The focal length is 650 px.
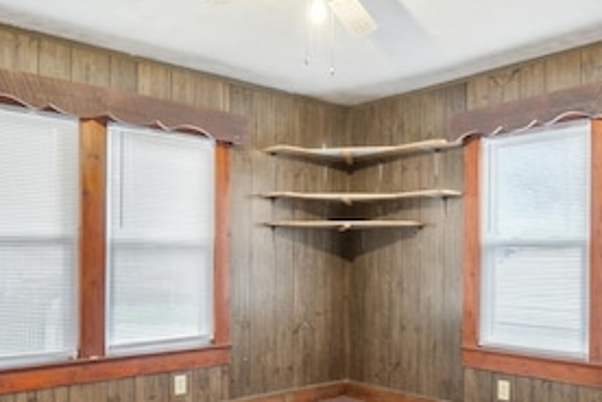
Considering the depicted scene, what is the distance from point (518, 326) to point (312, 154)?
75.6 inches

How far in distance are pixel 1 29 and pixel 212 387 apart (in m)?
2.54

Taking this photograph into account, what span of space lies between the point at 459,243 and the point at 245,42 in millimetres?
1968

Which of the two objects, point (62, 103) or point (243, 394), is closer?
point (62, 103)

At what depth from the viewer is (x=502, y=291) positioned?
4188 mm

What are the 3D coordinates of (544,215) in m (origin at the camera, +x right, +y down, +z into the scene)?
(1.53, 0.10, 3.99)

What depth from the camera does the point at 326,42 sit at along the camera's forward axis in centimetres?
391

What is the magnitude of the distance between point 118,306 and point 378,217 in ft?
6.84

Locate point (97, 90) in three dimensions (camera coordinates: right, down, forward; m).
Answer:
(-1.20, -0.64, 4.00)

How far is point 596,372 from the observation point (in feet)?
11.7

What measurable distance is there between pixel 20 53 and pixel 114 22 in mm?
581

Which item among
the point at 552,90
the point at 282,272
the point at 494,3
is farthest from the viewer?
the point at 282,272

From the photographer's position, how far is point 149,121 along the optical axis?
420 centimetres

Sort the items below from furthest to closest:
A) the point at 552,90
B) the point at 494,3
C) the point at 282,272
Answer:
the point at 282,272 > the point at 552,90 > the point at 494,3

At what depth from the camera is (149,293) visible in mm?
4209

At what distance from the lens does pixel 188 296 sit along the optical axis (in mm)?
4409

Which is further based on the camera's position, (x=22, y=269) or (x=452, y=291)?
(x=452, y=291)

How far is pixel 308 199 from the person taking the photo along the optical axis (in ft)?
16.4

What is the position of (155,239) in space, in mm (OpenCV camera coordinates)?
(-934, 263, 4263)

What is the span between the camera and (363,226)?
4.93 m

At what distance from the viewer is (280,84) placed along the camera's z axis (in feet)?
15.9

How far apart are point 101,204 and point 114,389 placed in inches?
44.8

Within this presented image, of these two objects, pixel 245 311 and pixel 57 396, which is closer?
pixel 57 396
